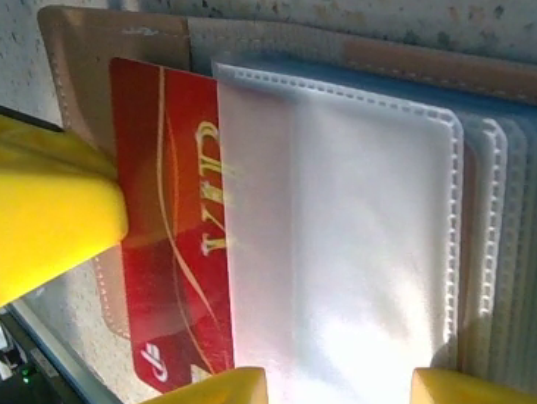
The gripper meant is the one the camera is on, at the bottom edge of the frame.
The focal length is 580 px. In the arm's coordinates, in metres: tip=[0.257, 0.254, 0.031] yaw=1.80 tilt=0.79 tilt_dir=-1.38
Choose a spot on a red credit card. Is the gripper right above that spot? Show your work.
Red credit card: pixel (169, 221)
Spot straight below the gripper: (375, 369)
Error right in the picture ~ -0.056 m
Error up in the picture ~ 0.009 m
Picture right, in the arm's axes = (cos(yaw), sin(yaw)) = (cos(1.80), sin(1.80)) = (-0.227, 0.974)
Picture up, in the arm's axes = (-sin(yaw), cos(yaw)) = (-0.974, -0.227)
Move = error right * picture right + error up * picture up = -0.056 * (-0.227, 0.974) + 0.009 * (-0.974, -0.227) = (0.004, -0.057) m
Goal = tip + move = (0.257, 0.254) + (0.004, -0.057) = (0.261, 0.197) m
Distance to move = sqrt(0.004**2 + (-0.057)**2) = 0.057 m
Lined up (within 0.02 m)? 0.057 >= 0.02, so no
